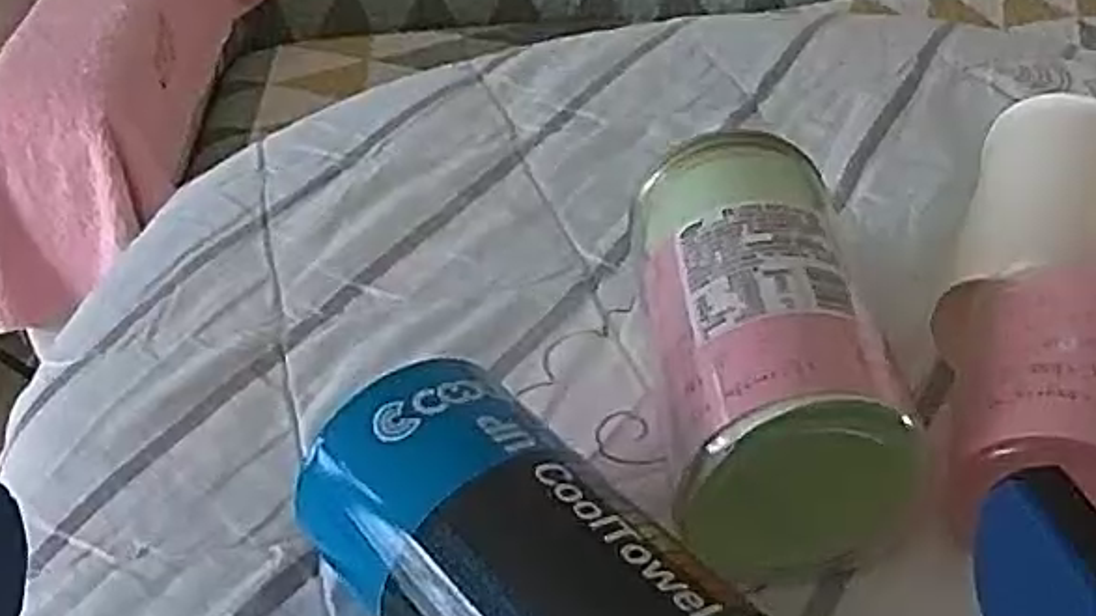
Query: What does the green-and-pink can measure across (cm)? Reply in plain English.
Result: It's about 5.8 centimetres across.
